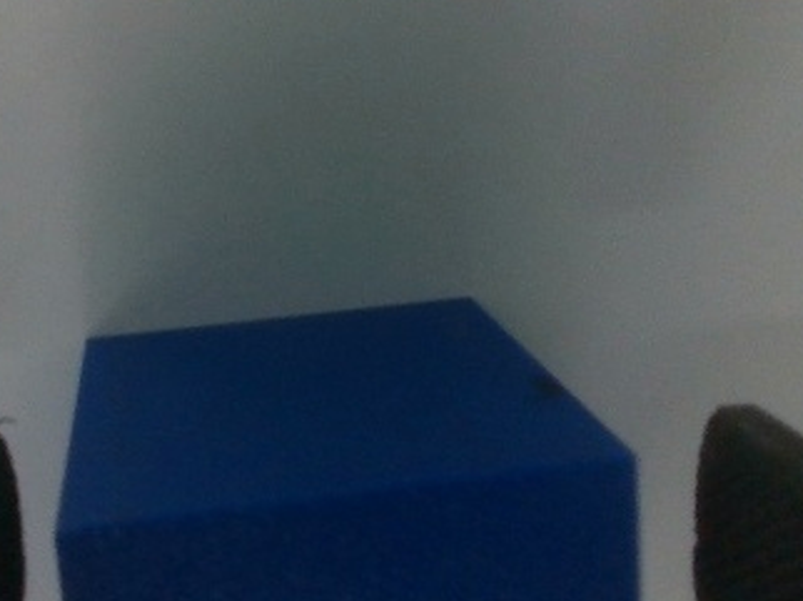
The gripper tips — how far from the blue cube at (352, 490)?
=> 0.018 m.
